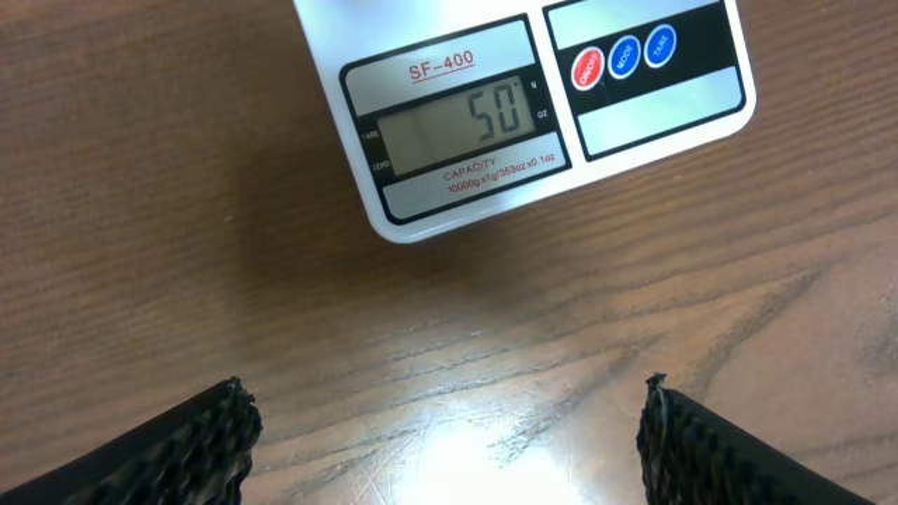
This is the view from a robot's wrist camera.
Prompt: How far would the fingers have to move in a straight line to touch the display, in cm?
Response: 10.0 centimeters.

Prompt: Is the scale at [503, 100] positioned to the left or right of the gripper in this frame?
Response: Right.

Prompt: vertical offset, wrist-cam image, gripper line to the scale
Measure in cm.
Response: Up by 5.1 centimeters.

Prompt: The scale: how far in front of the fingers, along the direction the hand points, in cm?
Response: 9.1 centimeters.

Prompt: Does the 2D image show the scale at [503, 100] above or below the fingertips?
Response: Above.

